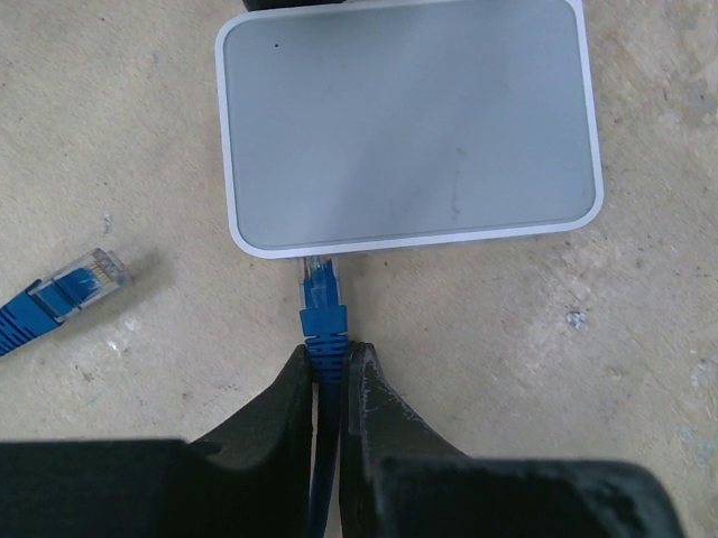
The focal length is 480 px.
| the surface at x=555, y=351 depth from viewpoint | 15.2 cm |
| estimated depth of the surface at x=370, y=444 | 7.9 cm |
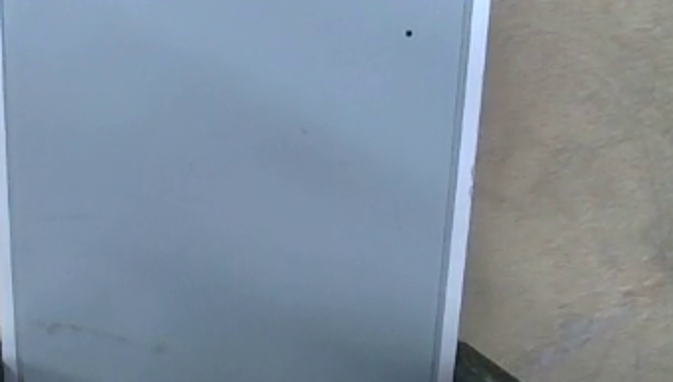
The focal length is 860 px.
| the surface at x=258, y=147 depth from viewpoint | 11.7 cm |
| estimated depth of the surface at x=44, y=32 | 11.3 cm |
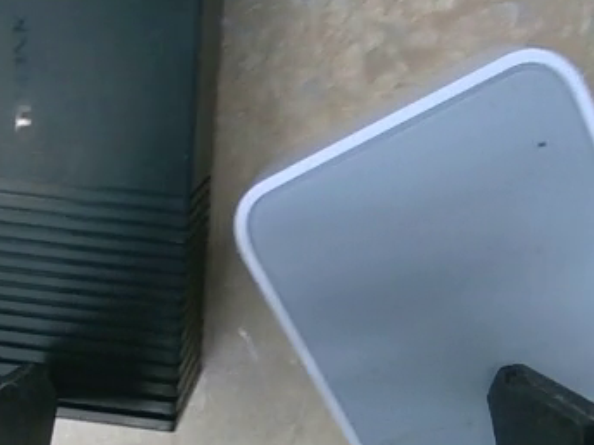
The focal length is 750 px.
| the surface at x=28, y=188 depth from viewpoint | 14.1 cm |
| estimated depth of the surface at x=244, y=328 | 17.5 cm |
